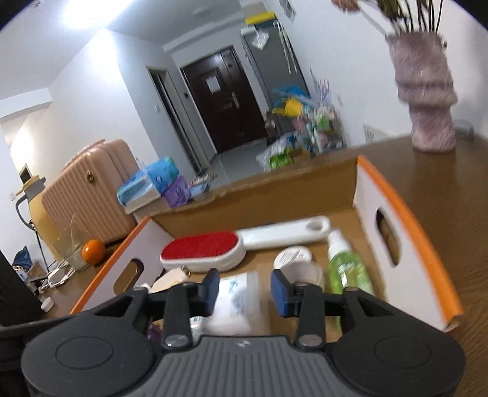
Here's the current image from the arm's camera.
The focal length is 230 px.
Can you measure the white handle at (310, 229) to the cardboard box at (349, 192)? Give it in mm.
They're about 77 mm apart.
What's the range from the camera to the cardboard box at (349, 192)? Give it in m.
Estimated at 0.266 m.
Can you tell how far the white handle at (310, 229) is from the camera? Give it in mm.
The white handle at (310, 229) sits about 249 mm away.
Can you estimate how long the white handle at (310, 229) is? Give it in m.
Approximately 0.104 m.
